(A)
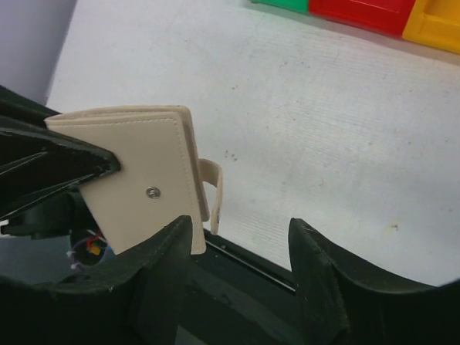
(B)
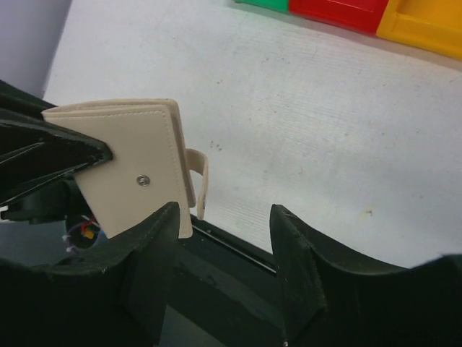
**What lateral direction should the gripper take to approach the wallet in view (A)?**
left

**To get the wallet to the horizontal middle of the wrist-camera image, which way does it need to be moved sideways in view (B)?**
right

